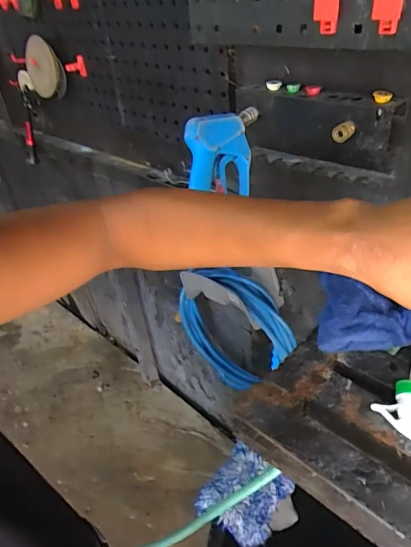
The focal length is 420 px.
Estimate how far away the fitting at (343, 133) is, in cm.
62.4
